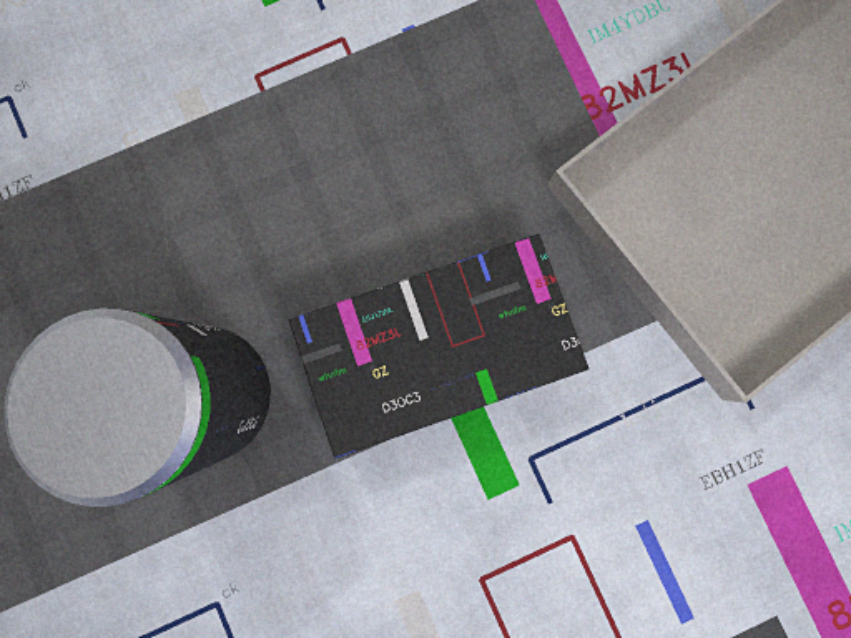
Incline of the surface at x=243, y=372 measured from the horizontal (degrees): 90
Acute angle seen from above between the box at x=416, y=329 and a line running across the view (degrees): 19
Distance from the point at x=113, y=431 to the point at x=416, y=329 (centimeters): 14.0
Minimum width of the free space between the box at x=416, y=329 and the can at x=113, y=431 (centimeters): 2.5
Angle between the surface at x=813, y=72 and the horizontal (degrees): 0
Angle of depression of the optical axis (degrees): 85
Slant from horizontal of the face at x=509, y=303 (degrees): 0
